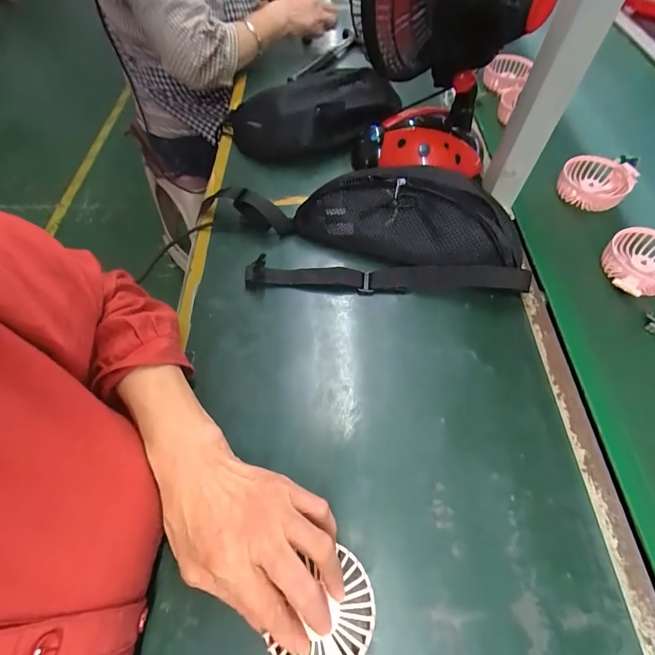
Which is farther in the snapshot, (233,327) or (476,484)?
(233,327)

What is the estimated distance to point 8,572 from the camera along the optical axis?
177mm

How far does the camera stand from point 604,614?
0.287 metres

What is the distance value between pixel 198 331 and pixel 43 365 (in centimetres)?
20.8

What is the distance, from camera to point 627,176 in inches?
20.63

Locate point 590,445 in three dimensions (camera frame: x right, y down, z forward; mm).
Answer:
(252, 113, 360)

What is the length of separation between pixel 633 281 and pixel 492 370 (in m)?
0.204

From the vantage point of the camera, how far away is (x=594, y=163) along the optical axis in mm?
542

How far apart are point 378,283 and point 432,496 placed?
0.782 feet

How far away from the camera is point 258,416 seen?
0.376m

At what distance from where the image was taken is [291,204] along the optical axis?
52.9cm

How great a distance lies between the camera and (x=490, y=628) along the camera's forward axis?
0.933 feet

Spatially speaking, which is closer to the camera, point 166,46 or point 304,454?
point 304,454

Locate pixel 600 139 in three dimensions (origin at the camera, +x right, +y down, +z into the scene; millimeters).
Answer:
(391, -270, 539)

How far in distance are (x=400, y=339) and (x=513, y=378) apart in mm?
122

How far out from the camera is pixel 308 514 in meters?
0.267

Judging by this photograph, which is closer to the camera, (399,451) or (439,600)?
(439,600)

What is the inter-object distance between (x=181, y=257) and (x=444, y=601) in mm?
1266

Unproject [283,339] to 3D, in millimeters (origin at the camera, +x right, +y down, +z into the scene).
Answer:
(-52, 14, 427)

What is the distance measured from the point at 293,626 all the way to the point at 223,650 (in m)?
0.082

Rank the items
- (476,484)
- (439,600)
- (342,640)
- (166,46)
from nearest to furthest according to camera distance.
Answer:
1. (342,640)
2. (439,600)
3. (476,484)
4. (166,46)

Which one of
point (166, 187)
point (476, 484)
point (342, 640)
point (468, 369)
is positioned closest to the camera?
point (342, 640)

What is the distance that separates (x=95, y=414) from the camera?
0.840ft
